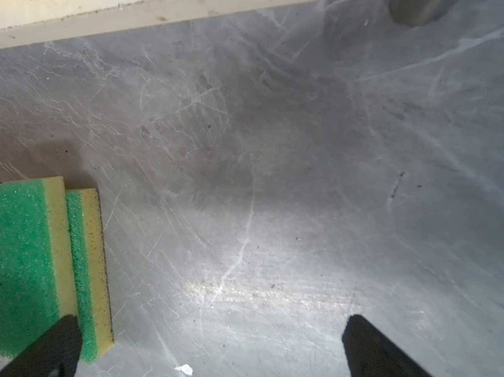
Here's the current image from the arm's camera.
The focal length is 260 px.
The distance from the camera to the green-topped sponge located at (82,200) comes out to 17.9 cm.
The length of the green-topped sponge located at (82,200) is about 11.2 cm.
The range from the camera to the green sponge located at (20,223) is 16.8 cm.
